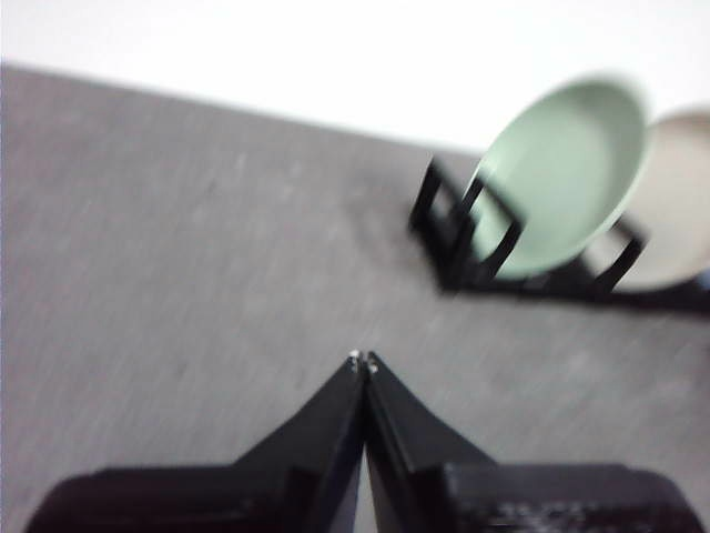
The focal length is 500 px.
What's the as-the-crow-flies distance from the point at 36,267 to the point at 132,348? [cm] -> Around 10.3 centimetres
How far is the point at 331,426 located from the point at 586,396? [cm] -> Around 33.7 centimetres
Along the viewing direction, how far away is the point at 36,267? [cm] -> Around 34.3 centimetres
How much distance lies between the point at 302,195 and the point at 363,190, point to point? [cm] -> Around 8.7 centimetres
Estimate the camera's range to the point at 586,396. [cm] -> Around 37.4 centimetres
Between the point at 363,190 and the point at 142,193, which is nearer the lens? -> The point at 142,193
